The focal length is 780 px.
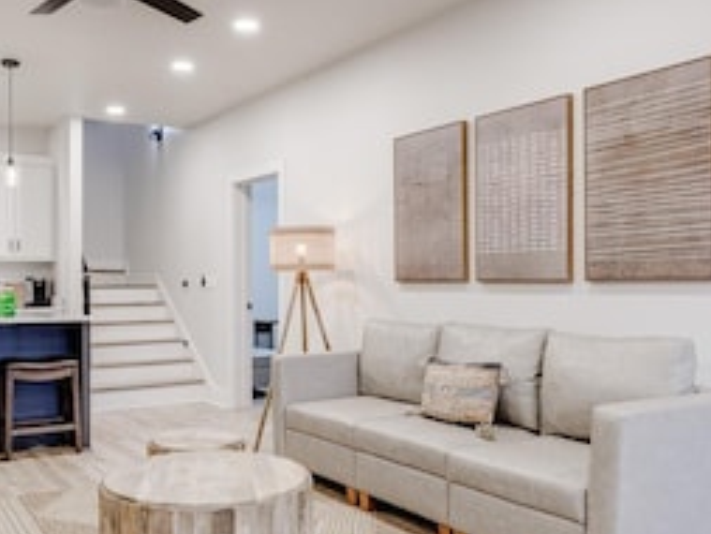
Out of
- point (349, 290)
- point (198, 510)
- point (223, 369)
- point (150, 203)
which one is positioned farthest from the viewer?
point (150, 203)

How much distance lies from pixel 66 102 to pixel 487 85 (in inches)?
161

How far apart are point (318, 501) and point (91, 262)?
253 inches

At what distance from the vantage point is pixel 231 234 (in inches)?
289

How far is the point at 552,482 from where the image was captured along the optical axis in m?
3.01

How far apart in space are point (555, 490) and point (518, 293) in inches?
62.0

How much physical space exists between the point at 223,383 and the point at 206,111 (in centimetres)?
263

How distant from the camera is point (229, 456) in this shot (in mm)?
3096

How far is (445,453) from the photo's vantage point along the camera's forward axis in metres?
3.47

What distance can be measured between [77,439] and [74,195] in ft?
9.74

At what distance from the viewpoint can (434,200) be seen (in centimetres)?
488

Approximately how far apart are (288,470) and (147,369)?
4990mm

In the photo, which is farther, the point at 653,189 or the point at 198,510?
the point at 653,189

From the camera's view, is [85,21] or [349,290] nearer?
[85,21]

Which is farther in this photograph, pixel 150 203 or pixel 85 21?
pixel 150 203

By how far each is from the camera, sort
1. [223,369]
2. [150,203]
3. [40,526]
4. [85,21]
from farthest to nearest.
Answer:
[150,203], [223,369], [85,21], [40,526]

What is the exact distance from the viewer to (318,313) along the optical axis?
5931mm

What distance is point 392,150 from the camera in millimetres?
5279

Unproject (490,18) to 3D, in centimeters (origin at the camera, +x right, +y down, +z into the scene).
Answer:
(73, -141, 458)

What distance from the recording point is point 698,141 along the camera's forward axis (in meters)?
3.51

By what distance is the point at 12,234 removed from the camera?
24.3 feet

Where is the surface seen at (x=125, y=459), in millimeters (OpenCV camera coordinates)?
(-1543, 1274, 4960)

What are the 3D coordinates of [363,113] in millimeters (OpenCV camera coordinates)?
(22, -1083, 5580)
